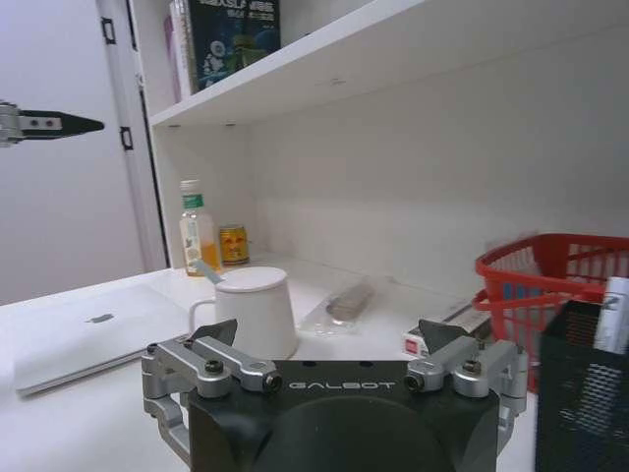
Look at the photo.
<question>The spot at pixel (x=423, y=113) is it farther from camera than the spot at pixel (x=465, y=17)? Reply YES or NO.</question>
<answer>YES</answer>
<question>I'd like the distance from the camera to the spot at pixel (x=94, y=69). Report lengths in centimeters. Round it.</question>
<answer>Maybe 198cm.</answer>
<question>What's nearer the camera in this picture, the spot at pixel (x=120, y=63) or the spot at pixel (x=222, y=202)?</question>
<answer>The spot at pixel (x=222, y=202) sits closer.</answer>
